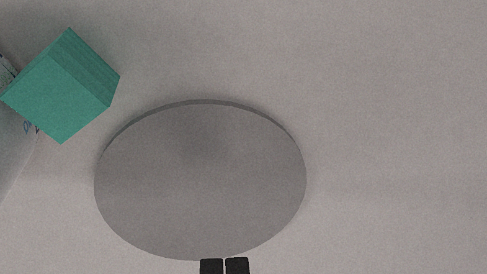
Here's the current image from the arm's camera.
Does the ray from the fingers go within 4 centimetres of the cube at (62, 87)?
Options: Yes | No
No
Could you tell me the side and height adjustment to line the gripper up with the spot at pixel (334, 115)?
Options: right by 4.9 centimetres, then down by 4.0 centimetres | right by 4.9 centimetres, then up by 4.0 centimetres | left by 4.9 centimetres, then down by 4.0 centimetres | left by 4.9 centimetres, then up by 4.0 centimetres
right by 4.9 centimetres, then up by 4.0 centimetres
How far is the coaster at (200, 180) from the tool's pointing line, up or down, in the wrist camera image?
Up by 1.0 centimetres
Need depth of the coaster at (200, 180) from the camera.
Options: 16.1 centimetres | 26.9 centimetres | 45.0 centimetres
16.1 centimetres
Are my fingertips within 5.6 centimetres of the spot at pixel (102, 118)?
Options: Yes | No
No
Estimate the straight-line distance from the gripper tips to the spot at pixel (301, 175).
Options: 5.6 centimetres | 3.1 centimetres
5.6 centimetres
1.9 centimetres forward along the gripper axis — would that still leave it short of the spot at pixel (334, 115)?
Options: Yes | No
Yes
